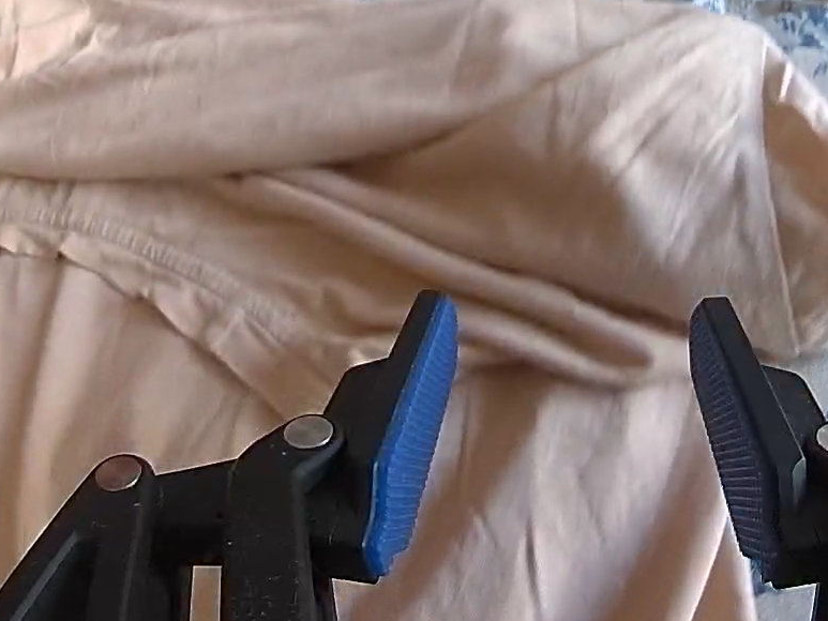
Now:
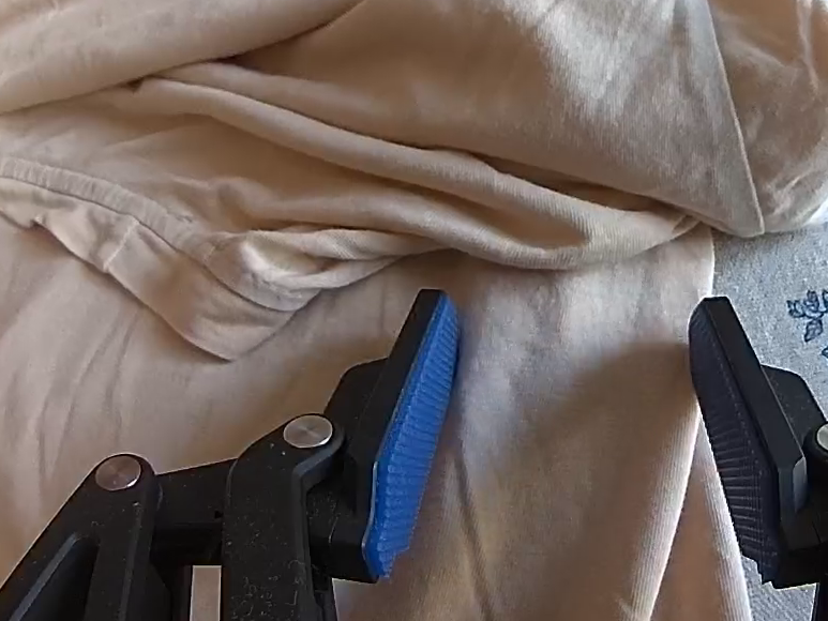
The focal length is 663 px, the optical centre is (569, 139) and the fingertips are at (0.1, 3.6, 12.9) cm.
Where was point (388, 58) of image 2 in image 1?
[481, 187]
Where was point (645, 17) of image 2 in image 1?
[711, 171]
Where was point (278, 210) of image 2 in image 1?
[378, 316]
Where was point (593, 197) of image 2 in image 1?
[657, 326]
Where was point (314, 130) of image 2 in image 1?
[413, 249]
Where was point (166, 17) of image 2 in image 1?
[269, 120]
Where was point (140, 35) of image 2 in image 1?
[244, 134]
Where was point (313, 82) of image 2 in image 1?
[411, 201]
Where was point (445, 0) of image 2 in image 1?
[537, 145]
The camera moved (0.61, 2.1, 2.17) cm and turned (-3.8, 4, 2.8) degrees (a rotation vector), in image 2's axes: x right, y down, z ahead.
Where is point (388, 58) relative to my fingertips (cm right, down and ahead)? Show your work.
In image 1: (481, 187)
Lens distortion: small
Corrected for the turn = (481, 187) rotated by (3.8, -4, -2.8) degrees = (435, 149)
Disparity in y = 149 − 58 = 91 px
Pixels from centre = 149 − 139 = 10 px
Depth = (focal length × move down − pixels from centre × move ahead) ÷ disparity = (663 × 2.1 − 10 × 2.17) ÷ 91 = (1392.3 − 21.7) ÷ 91 = 1370.6 ÷ 91 = 15.1 cm
Right of the camera = (x − centre x) × depth ÷ focal length = (388 − 569) × 15.1 ÷ 663 = -4.1 cm
Down from the camera = (y − centre y) × depth ÷ focal length = (58 − 139) × 15.1 ÷ 663 = -1.8 cm
From the fingertips = (right, down, depth) − fingertips = (-4.1, -1.8, 15.1) − (0.1, 3.6, 12.9) = (-4.2, -5.4, 2.2) cm
Between the fingers? no
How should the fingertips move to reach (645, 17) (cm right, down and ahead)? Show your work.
In image 1: (711, 171)
Lens distortion: small
Corrected for the turn = (711, 171) rotated by (3.8, -4, -2.8) degrees = (663, 121)
Disparity in y = 121 − 17 = 104 px
Pixels from centre = 121 − 139 = -18 px
Depth = (focal length × move down − pixels from centre × move ahead) ÷ disparity = (663 × 2.1 − (-18) × 2.17) ÷ 104 = (1392.3 − (-39.06)) ÷ 104 = 1431.36 ÷ 104 = 13.8 cm
Right of the camera = (x − centre x) × depth ÷ focal length = (645 − 569) × 13.8 ÷ 663 = 1.6 cm
Down from the camera = (y − centre y) × depth ÷ focal length = (17 − 139) × 13.8 ÷ 663 = -2.5 cm
From the fingertips = (right, down, depth) − fingertips = (1.6, -2.5, 13.8) − (0.1, 3.6, 12.9) = (1.5, -6.1, 0.9) cm
Between the fingers? no
